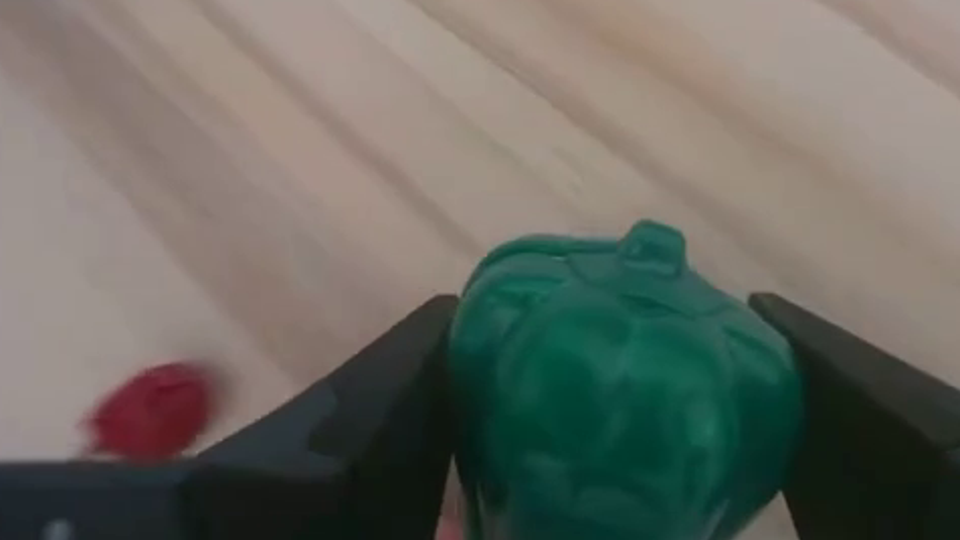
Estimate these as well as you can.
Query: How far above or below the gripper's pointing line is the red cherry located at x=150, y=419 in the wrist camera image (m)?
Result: 0.042 down
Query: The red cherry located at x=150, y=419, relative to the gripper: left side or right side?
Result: left
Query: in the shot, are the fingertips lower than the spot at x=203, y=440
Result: no
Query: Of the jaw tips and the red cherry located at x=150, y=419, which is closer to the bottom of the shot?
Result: the red cherry located at x=150, y=419
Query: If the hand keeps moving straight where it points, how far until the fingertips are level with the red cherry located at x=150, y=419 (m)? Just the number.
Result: 0.024
